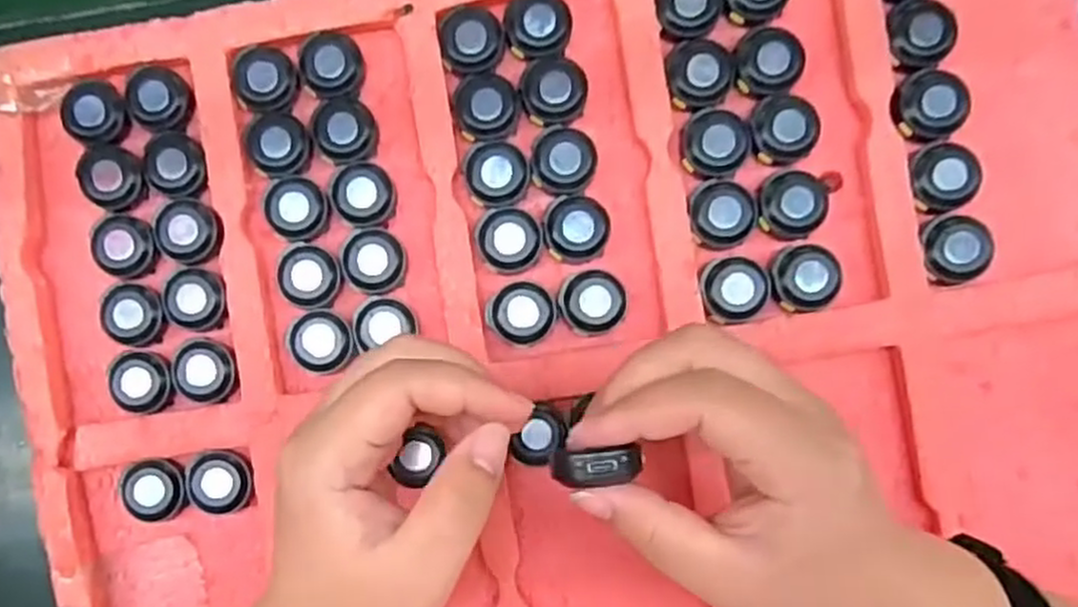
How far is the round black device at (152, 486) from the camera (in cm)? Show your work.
Edge pixels: (118, 490), (184, 490)
True size ~ 3.0 cm
Size in pixels = 184 - 118 = 66 px
Focal length ~ 760 px
Depth = focal length * true size / size in pixels = 760 * 3.0 / 66 = 34.5 cm
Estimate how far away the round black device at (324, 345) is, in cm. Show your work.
Edge pixels: (287, 341), (353, 341)
True size ~ 3.0 cm
Size in pixels = 353 - 287 = 66 px
Depth = focal length * true size / size in pixels = 760 * 3.0 / 66 = 34.5 cm
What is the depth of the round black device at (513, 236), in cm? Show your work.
Edge pixels: (476, 240), (542, 240)
True size ~ 3.0 cm
Size in pixels = 542 - 476 = 66 px
Depth = focal length * true size / size in pixels = 760 * 3.0 / 66 = 34.5 cm
